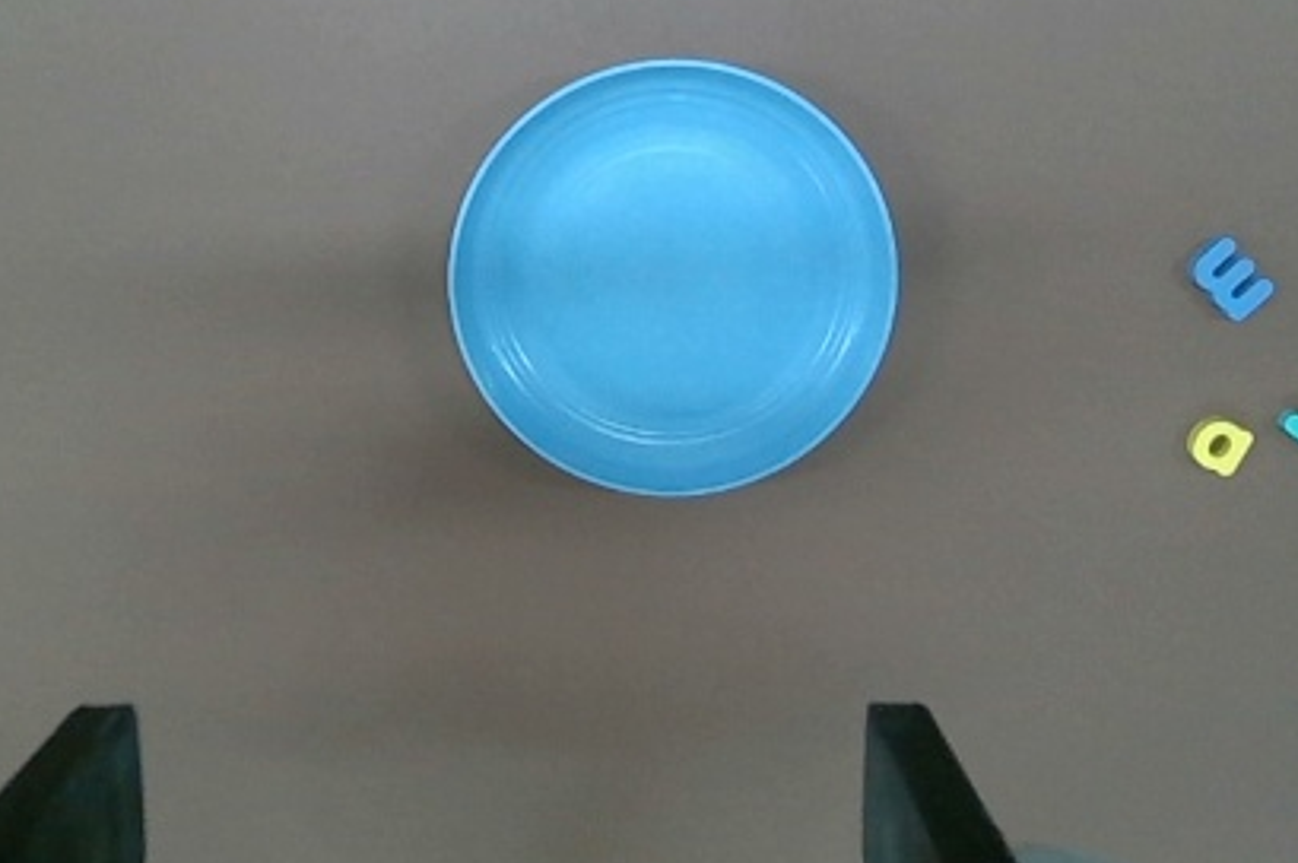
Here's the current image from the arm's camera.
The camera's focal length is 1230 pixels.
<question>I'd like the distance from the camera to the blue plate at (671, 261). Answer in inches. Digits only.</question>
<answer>22.1</answer>
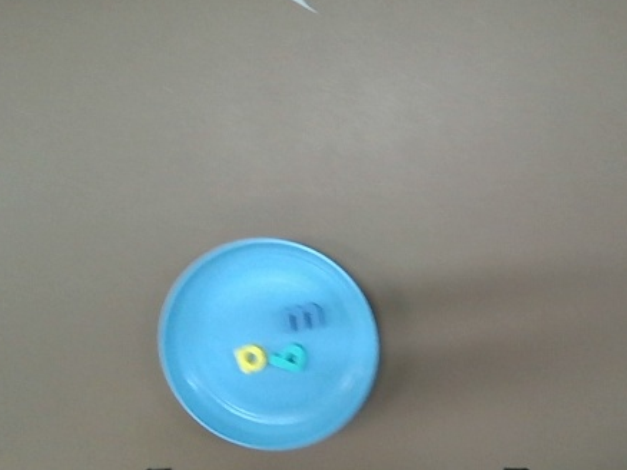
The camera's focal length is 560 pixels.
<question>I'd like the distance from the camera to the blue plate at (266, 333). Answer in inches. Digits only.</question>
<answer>20.5</answer>
